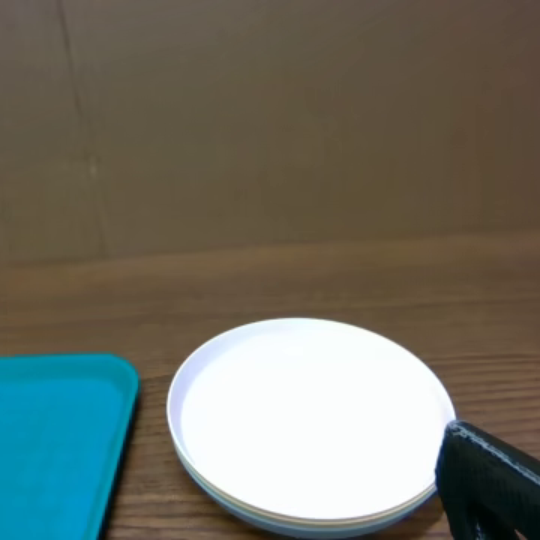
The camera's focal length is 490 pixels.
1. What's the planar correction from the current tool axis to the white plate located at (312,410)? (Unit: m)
Go 0.078 m right and 0.168 m down.
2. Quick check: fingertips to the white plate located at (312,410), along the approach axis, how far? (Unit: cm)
About 20.5 cm along the axis.
